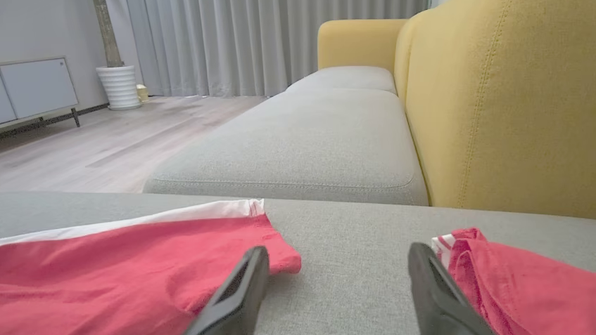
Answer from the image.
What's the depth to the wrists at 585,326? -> about 16.5 cm
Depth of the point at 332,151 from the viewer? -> about 71.0 cm
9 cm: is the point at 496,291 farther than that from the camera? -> yes
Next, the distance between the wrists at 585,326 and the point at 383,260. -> about 16.1 cm
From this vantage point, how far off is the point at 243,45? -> about 388.4 cm
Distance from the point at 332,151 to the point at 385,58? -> about 226.2 cm
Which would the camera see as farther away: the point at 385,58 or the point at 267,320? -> the point at 385,58
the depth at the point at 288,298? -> about 26.1 cm
